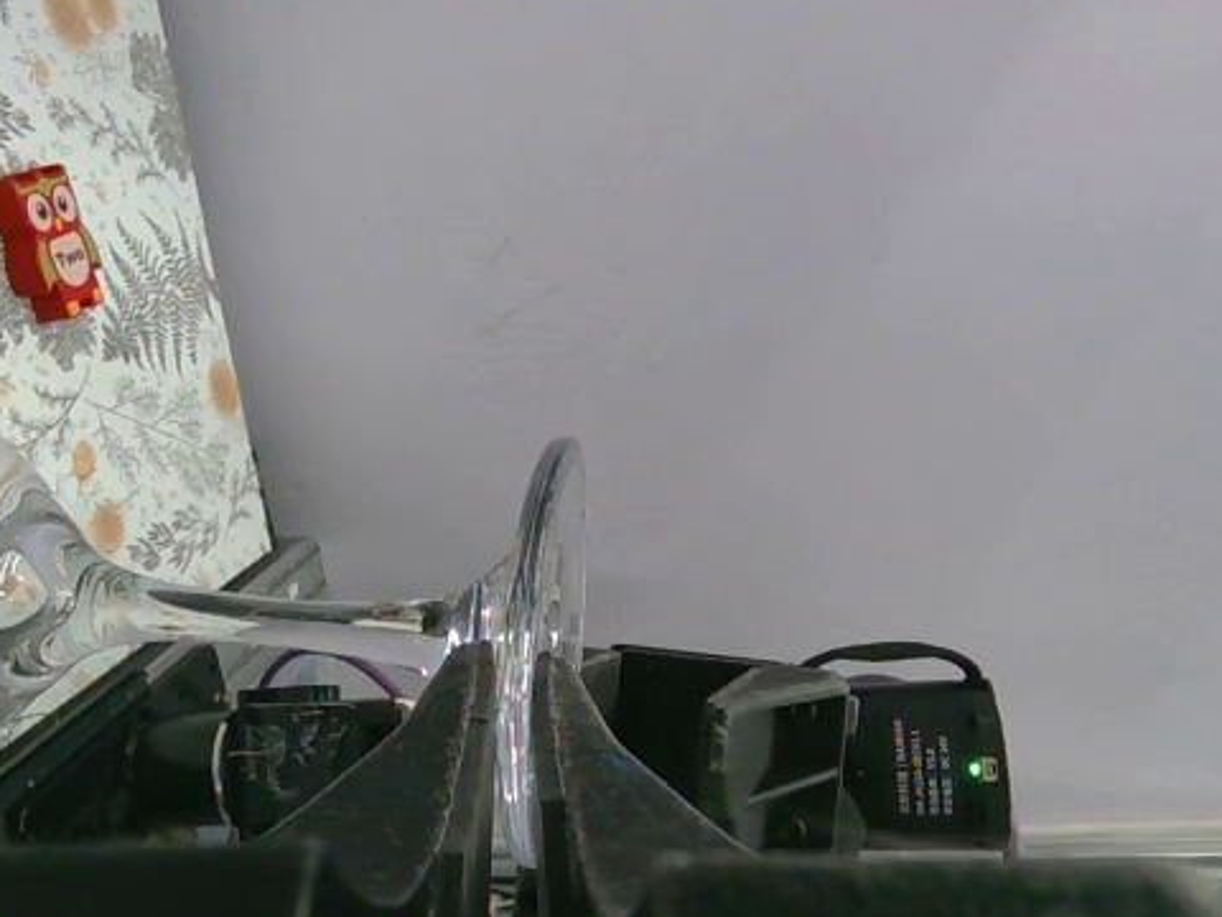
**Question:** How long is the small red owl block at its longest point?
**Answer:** 68 millimeters

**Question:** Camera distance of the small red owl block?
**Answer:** 474 millimeters

